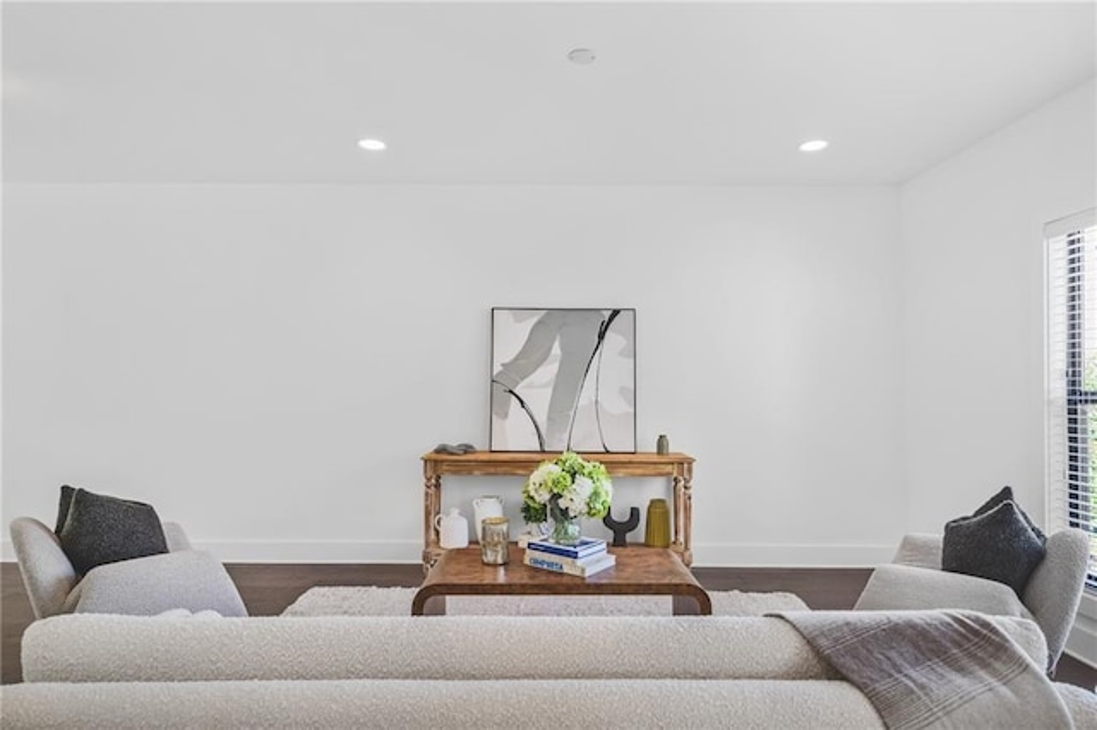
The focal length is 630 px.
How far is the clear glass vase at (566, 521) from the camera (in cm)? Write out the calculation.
Opposite edges: (555, 496), (561, 544)
Actual size ≈ 21.0 cm
Apparent size = √((561 − 555)² + (544 − 496)²) = 48 px
Distance from the camera = focal length × actual size / apparent size = 630 × 21.0 / 48 = 275.6 cm
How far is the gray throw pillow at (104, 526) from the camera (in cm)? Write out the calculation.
Opposite edges: (53, 531), (164, 531)
Actual size ≈ 36.0 cm
Apparent size = 164 − 53 = 111 px
Distance from the camera = focal length × actual size / apparent size = 630 × 36.0 / 111 = 204.3 cm
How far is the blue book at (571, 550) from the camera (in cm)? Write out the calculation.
Opposite edges: (525, 549), (606, 549)
Actual size ≈ 34.7 cm
Apparent size = 606 − 525 = 81 px
Distance from the camera = focal length × actual size / apparent size = 630 × 34.7 / 81 = 269.9 cm
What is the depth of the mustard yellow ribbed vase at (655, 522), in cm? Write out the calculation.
Opposite edges: (657, 497), (657, 547)
Actual size ≈ 31.8 cm
Apparent size = 547 − 497 = 50 px
Distance from the camera = focal length × actual size / apparent size = 630 × 31.8 / 50 = 400.7 cm
